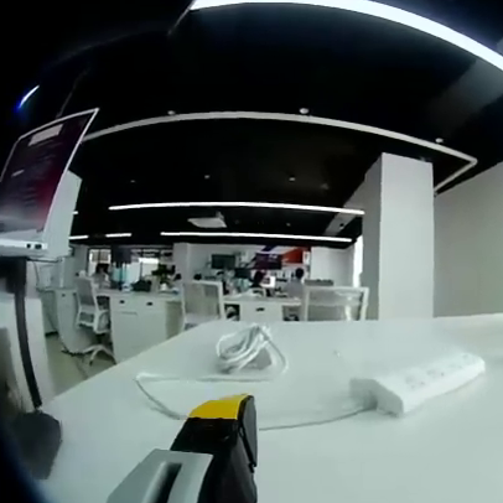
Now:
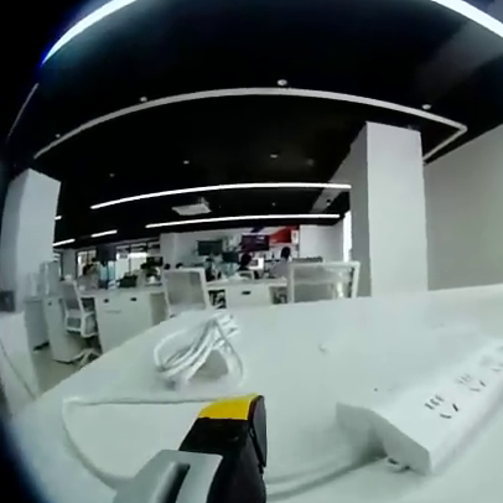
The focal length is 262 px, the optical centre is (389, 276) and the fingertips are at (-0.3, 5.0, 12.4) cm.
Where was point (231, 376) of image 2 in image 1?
[274, 366]
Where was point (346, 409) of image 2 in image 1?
[357, 381]
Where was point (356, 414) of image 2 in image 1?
[363, 381]
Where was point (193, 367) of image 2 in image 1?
[248, 358]
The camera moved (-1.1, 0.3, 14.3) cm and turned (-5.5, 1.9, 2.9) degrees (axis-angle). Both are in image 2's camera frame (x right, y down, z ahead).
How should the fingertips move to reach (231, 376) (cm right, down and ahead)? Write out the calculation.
Same point in image 1: (274, 366)
Lens distortion: too large to triangulate
Depth by eye ≈ 25.6 cm
Right of the camera ≈ -19.0 cm
Down from the camera ≈ 11.9 cm
From the fingertips = (right, down, depth) - fingertips = (-19.0, 11.9, 25.6) - (-0.3, 5.0, 12.4) = (-18.7, 6.9, 13.2) cm
Between the fingers? no
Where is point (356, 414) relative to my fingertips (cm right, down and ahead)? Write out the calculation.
Same point in image 1: (363, 381)
Lens distortion: noticeable, but triangulation still works here
Without the rotation = (363, 381) rotated by (5.5, -1.9, -2.9) degrees = (360, 354)
Disparity in y = 354 - 414 = -60 px
Pixels from centre = 354 - 276 = 78 px
Depth = (focal length × move down - pixels from centre × move ahead) / disparity = (262 × 0.3 - 78 × 14.3) / (-60) = (78.6 - 1115.4) / (-60) = -1036.8 / (-60) = 17.3 cm
Right of the camera ≈ -2.5 cm
Down from the camera ≈ 10.1 cm
From the fingertips = (right, down, depth) - fingertips = (-2.5, 10.1, 17.3) - (-0.3, 5.0, 12.4) = (-2.2, 5.1, 4.9) cm
Between the fingers? no
